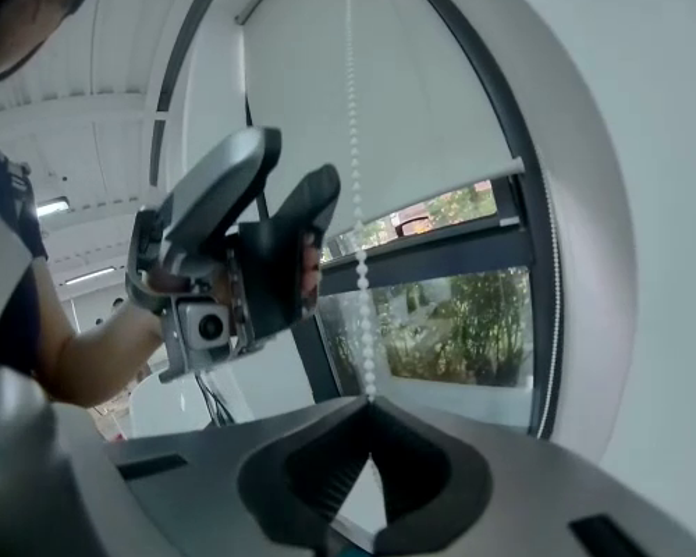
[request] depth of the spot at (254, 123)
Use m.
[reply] It's about 0.709 meters away.
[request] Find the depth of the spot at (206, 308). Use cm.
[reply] The spot at (206, 308) sits about 12.2 centimeters away.
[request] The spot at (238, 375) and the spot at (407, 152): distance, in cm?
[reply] The distance is about 76.4 centimeters.
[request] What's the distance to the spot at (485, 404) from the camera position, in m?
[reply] I'd estimate 0.527 meters.
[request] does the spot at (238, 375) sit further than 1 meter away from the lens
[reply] No
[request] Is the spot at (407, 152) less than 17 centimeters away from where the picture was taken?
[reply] No
